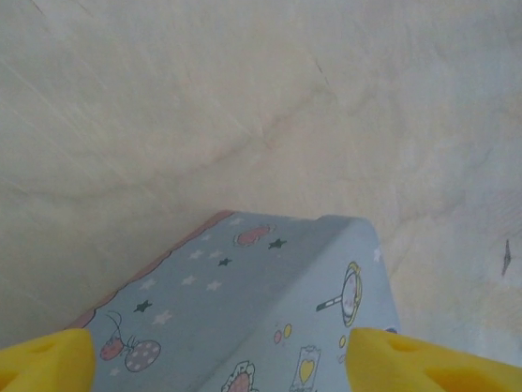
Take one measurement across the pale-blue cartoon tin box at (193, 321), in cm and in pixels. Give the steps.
Real span ≈ 12.8 cm
Edge pixels: (75, 321), (396, 321)
Span in pixels = 396 - 75 = 321 px
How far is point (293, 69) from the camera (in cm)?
21.5
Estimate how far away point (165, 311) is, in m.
0.12
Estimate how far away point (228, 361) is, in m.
0.09
